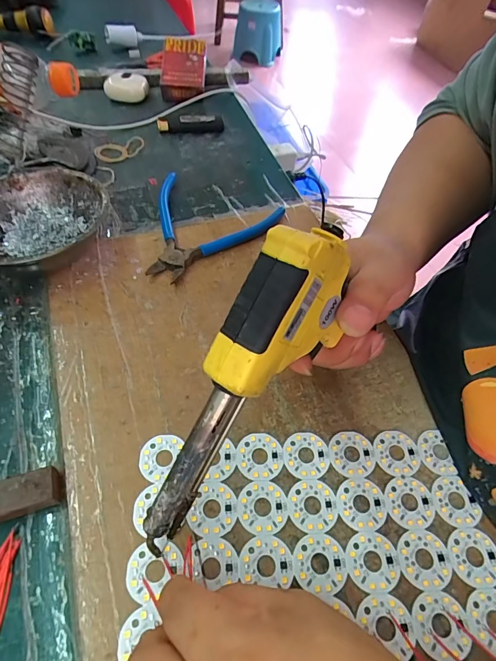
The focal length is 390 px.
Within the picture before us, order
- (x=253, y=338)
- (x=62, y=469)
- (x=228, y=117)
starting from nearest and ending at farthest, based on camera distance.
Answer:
(x=253, y=338) < (x=62, y=469) < (x=228, y=117)

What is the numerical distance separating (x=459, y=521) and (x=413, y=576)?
0.152 ft

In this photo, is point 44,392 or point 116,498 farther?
point 44,392

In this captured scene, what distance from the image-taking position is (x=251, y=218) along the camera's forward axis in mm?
393

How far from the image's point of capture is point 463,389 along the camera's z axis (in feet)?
0.809

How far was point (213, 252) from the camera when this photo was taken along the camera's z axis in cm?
35.9

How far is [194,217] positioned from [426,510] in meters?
0.318

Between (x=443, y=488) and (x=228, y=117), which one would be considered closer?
(x=443, y=488)

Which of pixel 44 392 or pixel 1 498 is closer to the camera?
pixel 1 498

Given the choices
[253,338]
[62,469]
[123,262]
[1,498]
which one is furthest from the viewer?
[123,262]

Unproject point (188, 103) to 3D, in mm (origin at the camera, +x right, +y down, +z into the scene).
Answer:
(-77, -295, 505)

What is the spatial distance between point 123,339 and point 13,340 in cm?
8.4

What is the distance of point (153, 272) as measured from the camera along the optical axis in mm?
337

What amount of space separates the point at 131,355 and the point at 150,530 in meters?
0.132

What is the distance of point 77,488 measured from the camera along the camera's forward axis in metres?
0.236

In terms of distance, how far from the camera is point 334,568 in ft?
0.721

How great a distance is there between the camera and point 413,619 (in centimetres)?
20.9

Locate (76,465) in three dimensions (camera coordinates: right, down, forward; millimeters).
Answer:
(-107, 85, 244)

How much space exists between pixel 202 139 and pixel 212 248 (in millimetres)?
198

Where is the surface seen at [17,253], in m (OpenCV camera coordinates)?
(-0.201, -0.068, 0.339)

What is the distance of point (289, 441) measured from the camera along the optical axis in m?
0.261

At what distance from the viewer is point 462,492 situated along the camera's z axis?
248 mm

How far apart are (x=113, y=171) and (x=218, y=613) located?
41.4cm
